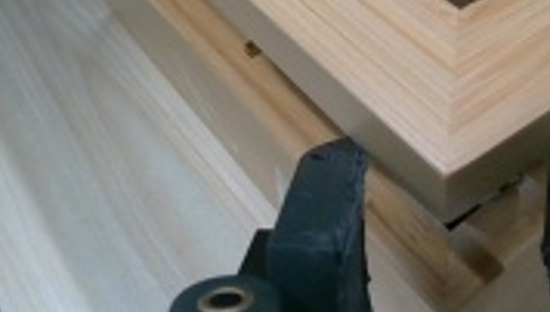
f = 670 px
**Question:** Find the depth of point (533, 301).
**Answer:** About 5.0 in

**Question:** depth from camera for point (335, 78)
**Answer:** About 3.7 in

**Question:** From the camera's viewpoint, is point (78, 223) closer in than point (186, 38)? Return a boolean.
**Answer:** False

